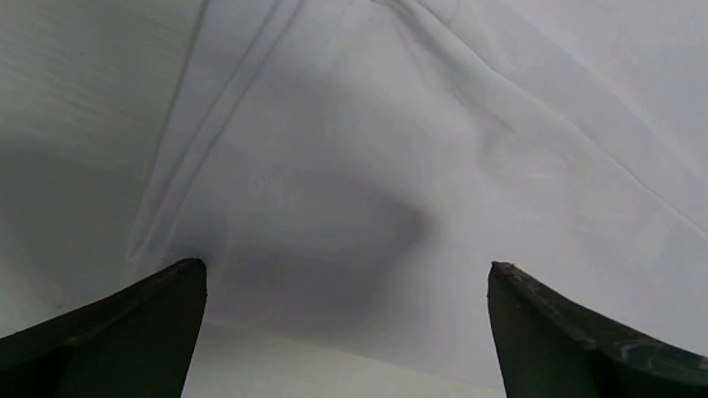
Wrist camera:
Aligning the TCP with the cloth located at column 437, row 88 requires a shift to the right.
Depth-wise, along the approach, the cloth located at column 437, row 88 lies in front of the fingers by 49 millimeters.
